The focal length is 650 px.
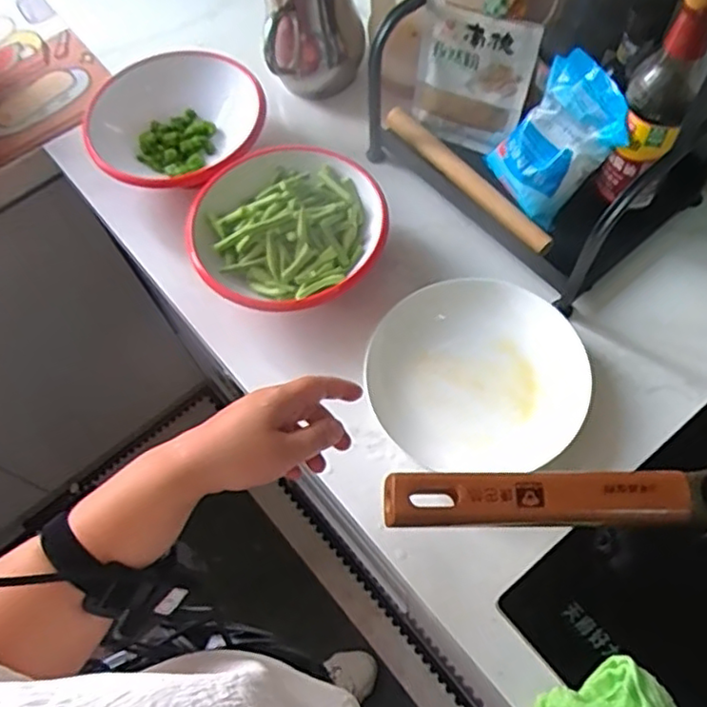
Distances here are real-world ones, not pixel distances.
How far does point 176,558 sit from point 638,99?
53.9 centimetres

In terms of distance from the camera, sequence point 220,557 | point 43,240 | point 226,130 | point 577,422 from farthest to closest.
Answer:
point 220,557, point 43,240, point 226,130, point 577,422

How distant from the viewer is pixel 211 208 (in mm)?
687

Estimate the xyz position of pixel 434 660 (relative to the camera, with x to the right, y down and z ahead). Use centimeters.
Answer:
(16.0, 60.7, 125.1)

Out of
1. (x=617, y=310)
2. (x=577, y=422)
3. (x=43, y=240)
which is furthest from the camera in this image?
(x=43, y=240)

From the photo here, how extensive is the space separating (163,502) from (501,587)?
293mm

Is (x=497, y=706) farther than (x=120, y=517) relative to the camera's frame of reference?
Yes

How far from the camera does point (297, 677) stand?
0.48 meters

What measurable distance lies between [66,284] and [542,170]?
30.51 inches

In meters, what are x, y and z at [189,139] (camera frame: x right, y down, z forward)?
(-0.190, -0.248, 0.768)

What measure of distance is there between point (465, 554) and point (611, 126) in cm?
41.1

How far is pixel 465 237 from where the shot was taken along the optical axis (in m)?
0.69

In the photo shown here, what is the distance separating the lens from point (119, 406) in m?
1.28

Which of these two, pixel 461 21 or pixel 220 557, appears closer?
pixel 461 21

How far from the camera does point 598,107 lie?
1.976ft

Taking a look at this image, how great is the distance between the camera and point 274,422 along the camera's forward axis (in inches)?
18.32

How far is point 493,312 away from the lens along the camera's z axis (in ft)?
2.03

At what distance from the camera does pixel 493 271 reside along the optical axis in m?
0.67

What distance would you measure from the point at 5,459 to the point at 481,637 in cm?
100.6

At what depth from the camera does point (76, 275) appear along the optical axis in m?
1.05

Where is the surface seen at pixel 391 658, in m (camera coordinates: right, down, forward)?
(0.077, 0.615, 1.279)

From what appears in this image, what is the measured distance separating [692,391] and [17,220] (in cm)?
86.4

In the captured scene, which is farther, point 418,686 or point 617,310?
point 418,686
